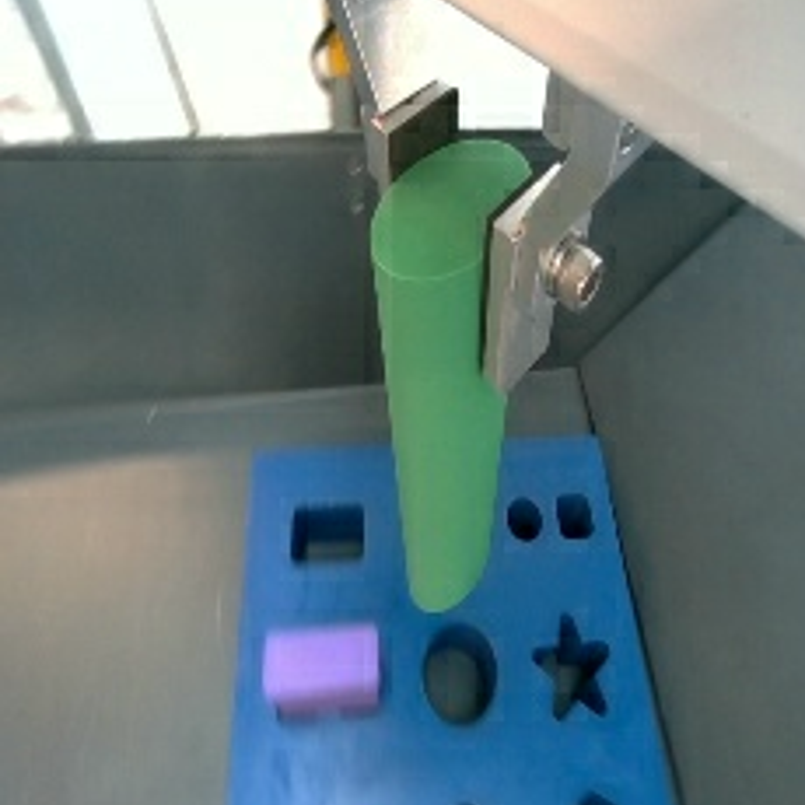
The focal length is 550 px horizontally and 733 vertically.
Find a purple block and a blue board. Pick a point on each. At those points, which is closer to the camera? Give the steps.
Purple block: pixel (309, 670), depth ≈ 25.2 cm
Blue board: pixel (386, 785), depth ≈ 28.1 cm
Compare the depths: 25.2 < 28.1
Closer: purple block
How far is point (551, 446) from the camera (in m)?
0.369
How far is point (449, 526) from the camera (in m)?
0.206
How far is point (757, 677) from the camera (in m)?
0.317
